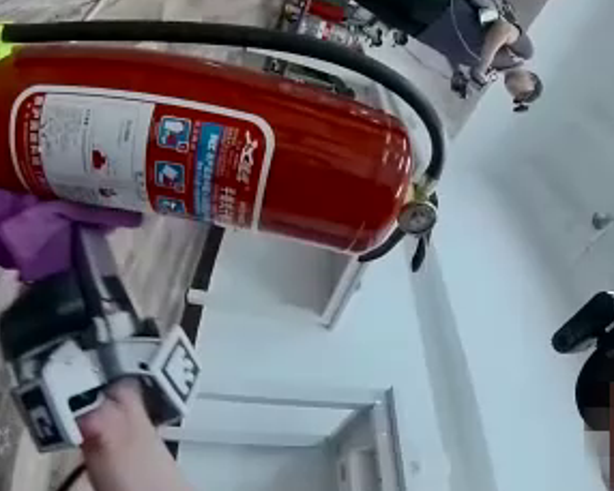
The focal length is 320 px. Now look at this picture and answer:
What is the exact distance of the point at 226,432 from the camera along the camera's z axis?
1.12 m

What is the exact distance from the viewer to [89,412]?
204mm

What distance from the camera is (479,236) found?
2.56 m

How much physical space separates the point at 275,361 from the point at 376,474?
82.5 centimetres

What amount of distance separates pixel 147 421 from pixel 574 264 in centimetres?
346.5

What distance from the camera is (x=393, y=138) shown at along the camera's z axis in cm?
24.8

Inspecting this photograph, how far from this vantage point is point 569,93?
9.766 feet

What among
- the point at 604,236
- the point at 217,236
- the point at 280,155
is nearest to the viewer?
the point at 280,155

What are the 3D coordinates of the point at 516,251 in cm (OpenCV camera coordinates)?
(187.2, -3.2, 261.0)

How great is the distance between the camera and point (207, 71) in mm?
235

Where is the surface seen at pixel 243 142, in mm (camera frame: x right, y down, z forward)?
(-42, -68, 224)

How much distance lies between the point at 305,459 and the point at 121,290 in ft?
3.81

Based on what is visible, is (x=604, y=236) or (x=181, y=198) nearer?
(x=181, y=198)

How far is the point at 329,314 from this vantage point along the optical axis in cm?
157.7

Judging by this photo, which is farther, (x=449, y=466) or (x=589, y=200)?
(x=589, y=200)

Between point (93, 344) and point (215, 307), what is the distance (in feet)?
4.59

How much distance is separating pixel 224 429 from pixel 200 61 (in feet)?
4.09

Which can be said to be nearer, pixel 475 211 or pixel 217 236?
pixel 217 236

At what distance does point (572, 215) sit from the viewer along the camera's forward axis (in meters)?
2.69

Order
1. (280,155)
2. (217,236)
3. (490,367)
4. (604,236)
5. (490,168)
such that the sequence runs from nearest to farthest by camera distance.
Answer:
(280,155)
(490,367)
(217,236)
(604,236)
(490,168)

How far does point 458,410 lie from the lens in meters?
1.41

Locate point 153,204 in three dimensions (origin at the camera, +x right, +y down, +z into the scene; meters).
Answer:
(-0.113, -0.033, 0.246)

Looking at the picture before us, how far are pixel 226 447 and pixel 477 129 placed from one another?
396.2 cm
